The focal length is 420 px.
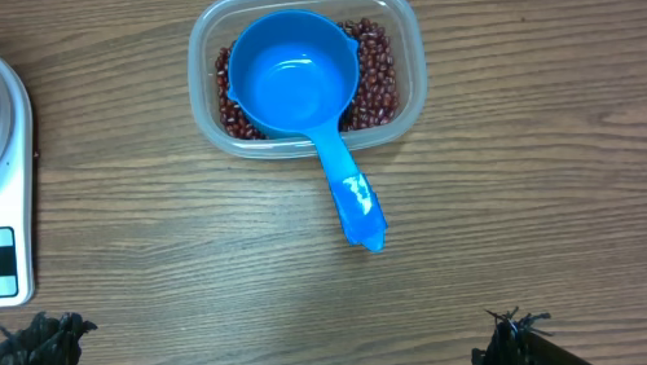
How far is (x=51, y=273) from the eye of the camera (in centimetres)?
32.5

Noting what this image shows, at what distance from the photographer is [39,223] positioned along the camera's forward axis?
1.081 feet

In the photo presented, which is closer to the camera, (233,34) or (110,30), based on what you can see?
(233,34)

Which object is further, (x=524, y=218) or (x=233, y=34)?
(x=524, y=218)

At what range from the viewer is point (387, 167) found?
35.4cm

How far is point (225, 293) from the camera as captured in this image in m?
0.332

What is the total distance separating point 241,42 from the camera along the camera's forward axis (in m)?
0.285

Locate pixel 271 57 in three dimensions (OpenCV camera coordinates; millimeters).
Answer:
(-41, -95, 319)

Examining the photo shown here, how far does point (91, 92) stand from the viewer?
348 millimetres

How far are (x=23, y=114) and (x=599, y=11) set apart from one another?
19.52 inches

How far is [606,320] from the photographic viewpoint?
0.348m

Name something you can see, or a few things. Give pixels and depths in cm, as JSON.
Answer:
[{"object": "container", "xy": [403, 38], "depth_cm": 30.3}, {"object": "scoop", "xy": [293, 75], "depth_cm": 32.8}]

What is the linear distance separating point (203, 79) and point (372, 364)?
250 millimetres

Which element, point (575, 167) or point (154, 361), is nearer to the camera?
point (154, 361)

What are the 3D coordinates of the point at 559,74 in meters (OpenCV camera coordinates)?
(0.200, -0.092, 0.375)

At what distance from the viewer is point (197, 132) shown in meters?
0.349

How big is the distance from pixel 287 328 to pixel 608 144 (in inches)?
12.01

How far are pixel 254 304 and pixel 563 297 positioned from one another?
0.246 metres
